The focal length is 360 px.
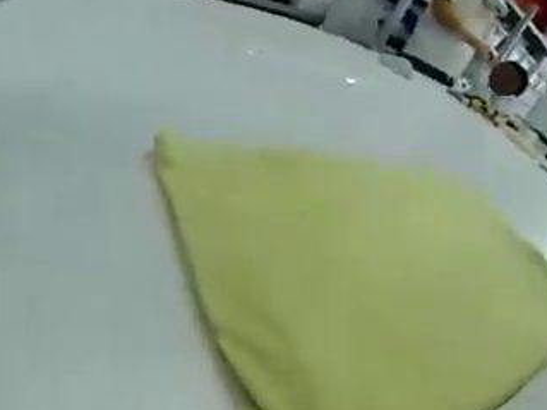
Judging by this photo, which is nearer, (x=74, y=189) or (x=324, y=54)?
(x=74, y=189)

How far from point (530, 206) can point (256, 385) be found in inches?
24.33

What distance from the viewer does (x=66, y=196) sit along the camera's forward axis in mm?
170

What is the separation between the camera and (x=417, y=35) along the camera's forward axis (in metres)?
1.54

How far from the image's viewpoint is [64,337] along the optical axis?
0.11 m

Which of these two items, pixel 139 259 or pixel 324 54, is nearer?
pixel 139 259

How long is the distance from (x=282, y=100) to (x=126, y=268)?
28.5 centimetres

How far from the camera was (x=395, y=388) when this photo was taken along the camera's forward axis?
137 millimetres

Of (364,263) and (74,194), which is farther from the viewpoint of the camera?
(364,263)

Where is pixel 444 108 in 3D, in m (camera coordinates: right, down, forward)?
(0.440, -0.275, 0.875)

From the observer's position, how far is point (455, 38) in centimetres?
146.3

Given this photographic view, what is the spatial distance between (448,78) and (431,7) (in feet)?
1.21

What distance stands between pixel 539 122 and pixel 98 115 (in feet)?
15.81

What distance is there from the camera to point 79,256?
145mm

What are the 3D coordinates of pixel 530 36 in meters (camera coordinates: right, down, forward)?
(2.760, -2.145, 3.101)

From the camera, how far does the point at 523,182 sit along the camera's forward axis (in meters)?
0.67

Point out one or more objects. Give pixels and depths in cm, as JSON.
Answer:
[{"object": "yellow garment", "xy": [350, 307], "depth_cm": 16.8}]

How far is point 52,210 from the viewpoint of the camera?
0.524 feet
